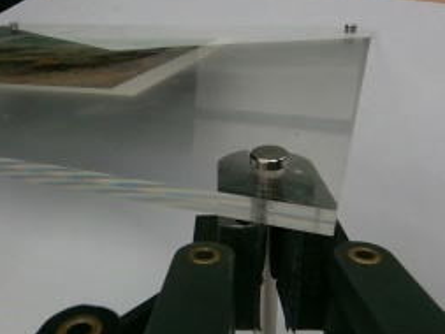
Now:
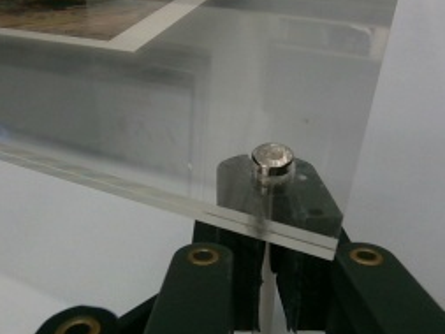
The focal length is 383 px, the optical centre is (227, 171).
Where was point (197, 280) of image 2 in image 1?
on the gripper
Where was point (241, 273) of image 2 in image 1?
on the gripper
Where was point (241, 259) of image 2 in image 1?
on the gripper
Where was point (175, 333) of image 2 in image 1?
on the gripper
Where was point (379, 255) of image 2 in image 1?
on the gripper
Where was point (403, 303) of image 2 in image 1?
on the gripper
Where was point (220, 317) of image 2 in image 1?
on the gripper
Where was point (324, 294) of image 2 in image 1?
on the gripper
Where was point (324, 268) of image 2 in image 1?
on the gripper
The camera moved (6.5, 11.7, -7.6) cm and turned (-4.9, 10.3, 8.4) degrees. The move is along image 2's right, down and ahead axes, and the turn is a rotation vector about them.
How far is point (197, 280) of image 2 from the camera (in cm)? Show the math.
Same point in image 1: it moves with the camera, so can't triangulate
Depth: about 6.5 cm
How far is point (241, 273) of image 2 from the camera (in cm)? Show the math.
Same point in image 1: it moves with the camera, so can't triangulate
Depth: about 7.9 cm
